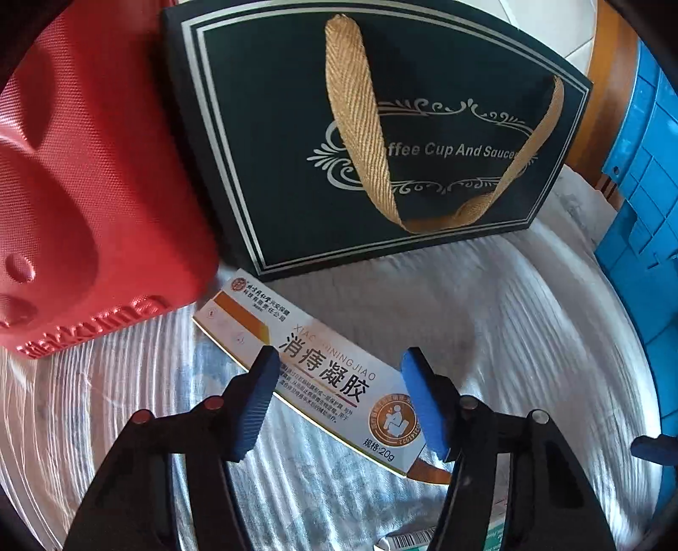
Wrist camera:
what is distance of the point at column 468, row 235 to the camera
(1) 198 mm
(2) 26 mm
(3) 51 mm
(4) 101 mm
(1)
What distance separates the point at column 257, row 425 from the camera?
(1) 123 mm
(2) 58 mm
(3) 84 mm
(3)
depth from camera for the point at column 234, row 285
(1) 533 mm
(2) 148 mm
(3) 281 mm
(2)
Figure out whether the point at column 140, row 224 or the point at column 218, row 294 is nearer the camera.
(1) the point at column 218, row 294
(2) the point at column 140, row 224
(2)
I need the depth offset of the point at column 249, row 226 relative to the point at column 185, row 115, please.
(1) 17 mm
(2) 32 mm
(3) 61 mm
(3)
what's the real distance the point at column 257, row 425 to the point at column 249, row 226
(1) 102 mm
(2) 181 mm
(1)
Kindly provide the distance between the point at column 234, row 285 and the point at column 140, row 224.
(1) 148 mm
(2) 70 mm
(2)
